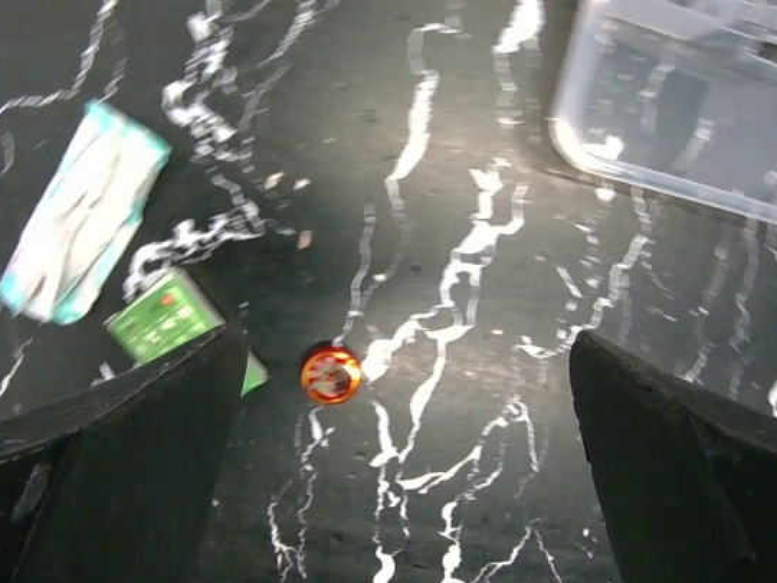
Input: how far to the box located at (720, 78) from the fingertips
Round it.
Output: Around 21cm to the box located at (720, 78).
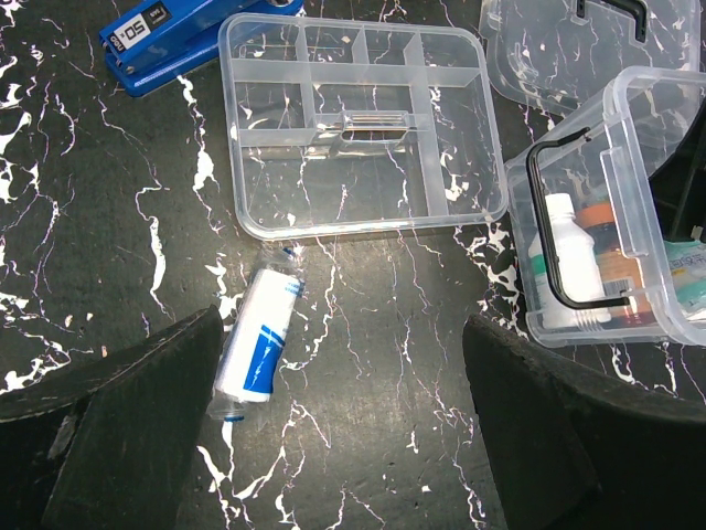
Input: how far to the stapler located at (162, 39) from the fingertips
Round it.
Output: Around 22cm to the stapler located at (162, 39).
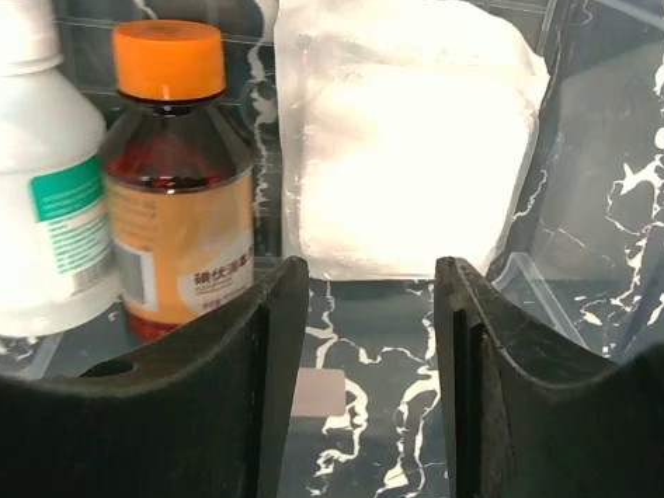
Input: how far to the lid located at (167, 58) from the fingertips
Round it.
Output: Around 8cm to the lid located at (167, 58).
